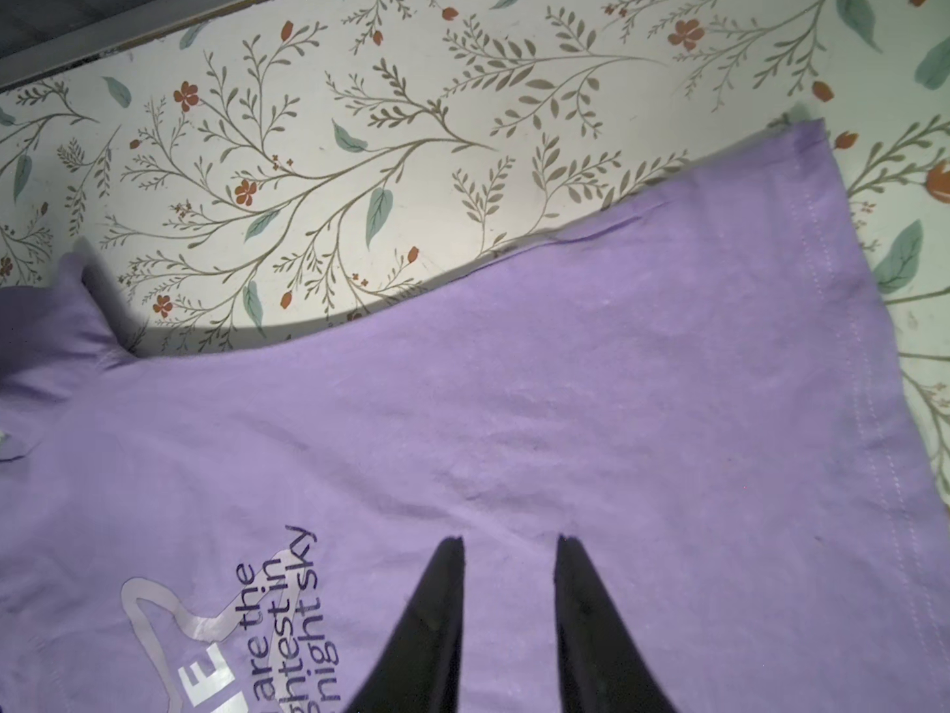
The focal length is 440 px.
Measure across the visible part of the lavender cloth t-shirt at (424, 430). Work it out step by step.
True size ≈ 53.9 cm
Opposite edges: (11, 442), (910, 417)
Size in pixels = √((910 − 11)² + (442 − 417)²) = 899 px
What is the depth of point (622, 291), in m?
0.22
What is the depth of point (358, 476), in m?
0.25
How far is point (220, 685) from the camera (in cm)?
26.6
